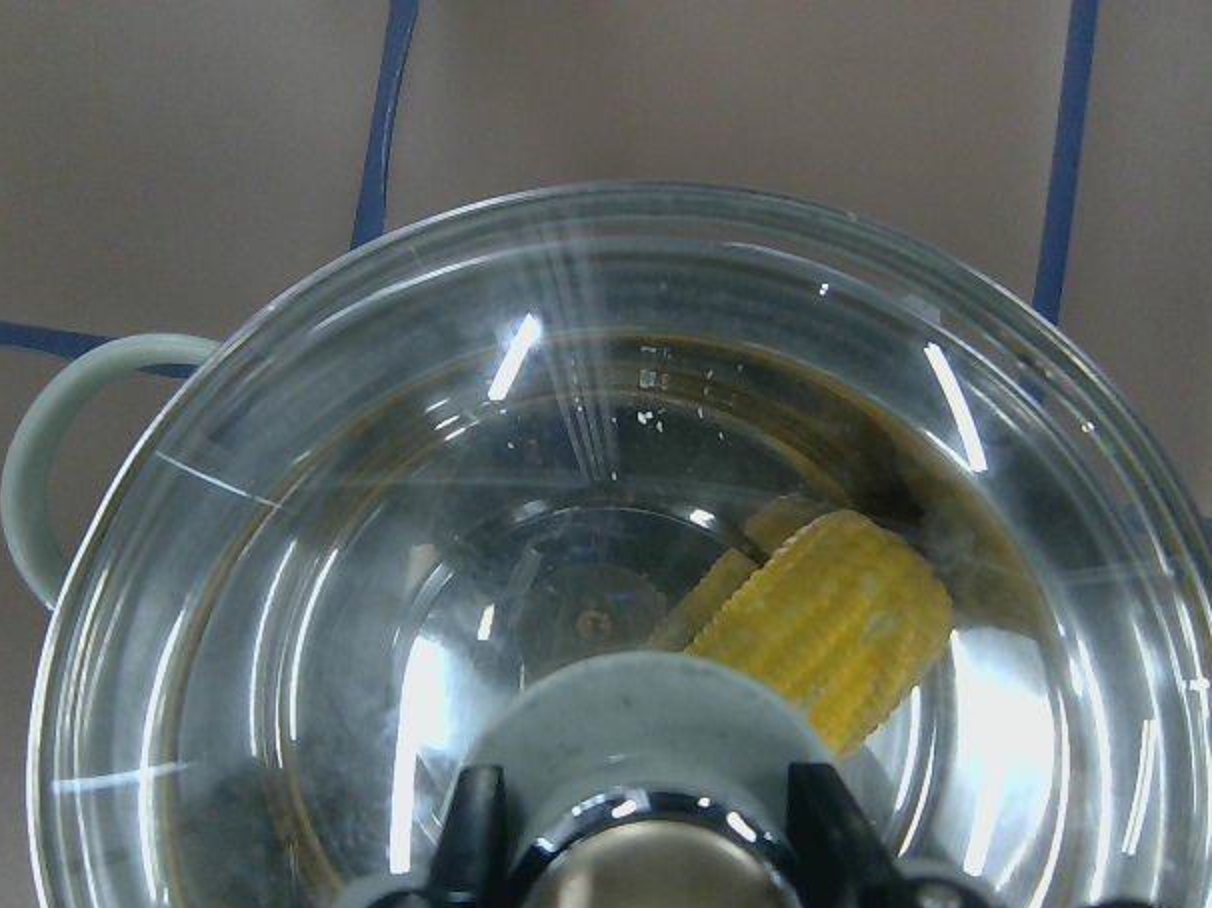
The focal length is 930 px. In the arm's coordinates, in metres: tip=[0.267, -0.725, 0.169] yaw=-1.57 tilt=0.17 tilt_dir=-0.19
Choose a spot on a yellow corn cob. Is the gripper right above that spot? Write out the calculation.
Yellow corn cob: at (841, 625)
Going straight down, the gripper lands at: (644, 814)
Gap right in the image: about 0.058 m
Gap up in the image: about 0.024 m
Image right, in the arm's axes = (cos(yaw), sin(yaw)) = (cos(-1.57), sin(-1.57)) = (0.001, -1.000)
Image up, in the arm's axes = (-sin(yaw), cos(yaw)) = (1.000, 0.001)
Move = gap right * image right + gap up * image up = 0.058 * (0.001, -1.000) + 0.024 * (1.000, 0.001) = (0.024, -0.058) m
Target = tip + move = (0.267, -0.725) + (0.024, -0.058) = (0.291, -0.783) m
Distance to move = sqrt(0.024^2 + (-0.058)^2) = 0.063 m
Lined up (within 0.02 m)? 0.063 >= 0.02, so no
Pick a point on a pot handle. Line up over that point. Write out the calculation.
Pot handle: at (41, 561)
Going straight down, the gripper lands at: (644, 814)
Gap right in the image: about -0.125 m
Gap up in the image: about 0.046 m
Image right, in the arm's axes = (cos(yaw), sin(yaw)) = (cos(-1.57), sin(-1.57)) = (0.001, -1.000)
Image up, in the arm's axes = (-sin(yaw), cos(yaw)) = (1.000, 0.001)
Move = gap right * image right + gap up * image up = -0.125 * (0.001, -1.000) + 0.046 * (1.000, 0.001) = (0.046, 0.125) m
Target = tip + move = (0.267, -0.725) + (0.046, 0.125) = (0.313, -0.600) m
Distance to move = sqrt(0.046^2 + 0.125^2) = 0.133 m
Already lined up (within 0.02 m)? 0.133 >= 0.02, so no
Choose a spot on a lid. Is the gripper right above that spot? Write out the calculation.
Lid: at (393, 561)
Going straight down, the gripper lands at: (644, 814)
Gap right in the image: about -0.060 m
Gap up in the image: about 0.042 m
Image right, in the arm's axes = (cos(yaw), sin(yaw)) = (cos(-1.57), sin(-1.57)) = (0.001, -1.000)
Image up, in the arm's axes = (-sin(yaw), cos(yaw)) = (1.000, 0.001)
Move = gap right * image right + gap up * image up = -0.060 * (0.001, -1.000) + 0.042 * (1.000, 0.001) = (0.042, 0.060) m
Target = tip + move = (0.267, -0.725) + (0.042, 0.060) = (0.309, -0.665) m
Distance to move = sqrt(0.042^2 + 0.060^2) = 0.073 m
Lined up (within 0.02 m)? 0.073 >= 0.02, so no
